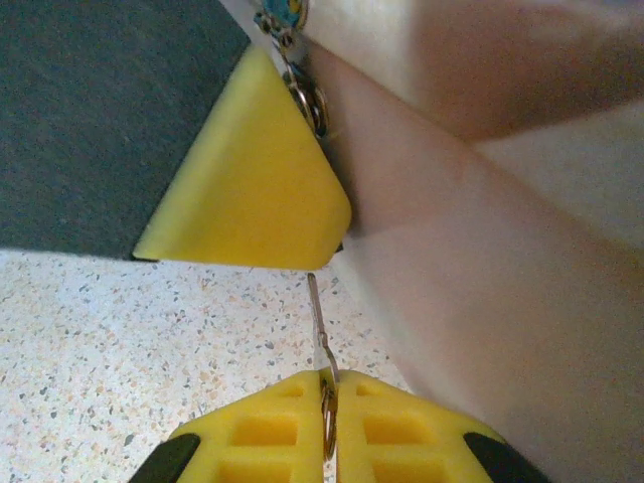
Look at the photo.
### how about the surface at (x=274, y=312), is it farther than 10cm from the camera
Yes

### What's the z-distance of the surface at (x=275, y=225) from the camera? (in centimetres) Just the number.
7.1

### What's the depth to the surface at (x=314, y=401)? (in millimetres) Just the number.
74

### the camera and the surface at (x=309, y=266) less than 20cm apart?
Yes

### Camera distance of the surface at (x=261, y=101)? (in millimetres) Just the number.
62

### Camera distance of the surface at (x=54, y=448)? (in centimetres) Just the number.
17.8

